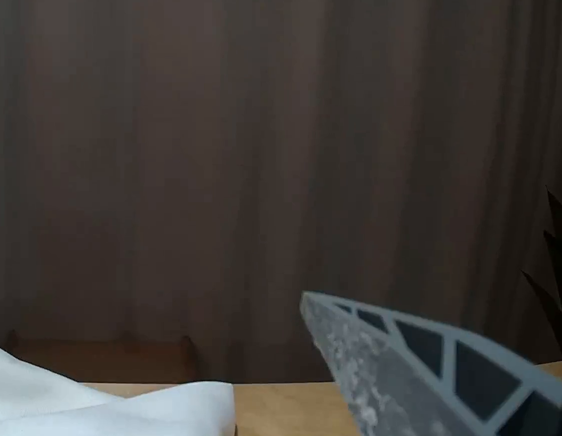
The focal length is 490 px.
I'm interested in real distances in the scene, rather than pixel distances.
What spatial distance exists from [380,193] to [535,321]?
0.55 m

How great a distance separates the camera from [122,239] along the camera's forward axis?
896mm

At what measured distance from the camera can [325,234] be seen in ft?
3.24

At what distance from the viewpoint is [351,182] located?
3.184 feet

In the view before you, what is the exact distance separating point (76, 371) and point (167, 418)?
2.472 feet

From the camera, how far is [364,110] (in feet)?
3.07

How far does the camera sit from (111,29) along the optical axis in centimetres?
77.8

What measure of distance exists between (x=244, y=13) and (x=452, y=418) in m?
0.85

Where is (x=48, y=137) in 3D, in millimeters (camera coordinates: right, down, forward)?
(-405, -139, 797)

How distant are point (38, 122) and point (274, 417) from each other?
67.8 cm

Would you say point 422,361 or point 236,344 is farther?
point 236,344

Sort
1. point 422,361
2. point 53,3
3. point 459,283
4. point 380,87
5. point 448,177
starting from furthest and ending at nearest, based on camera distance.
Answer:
point 459,283 → point 448,177 → point 380,87 → point 53,3 → point 422,361

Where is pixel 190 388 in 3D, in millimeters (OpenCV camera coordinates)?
(-49, 101, 287)

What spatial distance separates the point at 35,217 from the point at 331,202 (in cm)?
56.1

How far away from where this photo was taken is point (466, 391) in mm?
86

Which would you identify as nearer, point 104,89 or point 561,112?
point 104,89

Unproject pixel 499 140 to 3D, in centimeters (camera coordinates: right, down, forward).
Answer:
(44.2, -15.0, 104.0)

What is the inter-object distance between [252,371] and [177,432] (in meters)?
0.85

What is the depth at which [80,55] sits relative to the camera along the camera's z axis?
2.539 ft

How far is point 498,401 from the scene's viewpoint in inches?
3.19

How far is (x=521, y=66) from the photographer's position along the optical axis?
3.292 ft

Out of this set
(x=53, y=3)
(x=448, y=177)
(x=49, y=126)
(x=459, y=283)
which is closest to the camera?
(x=53, y=3)

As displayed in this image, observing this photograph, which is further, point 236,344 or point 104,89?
point 236,344
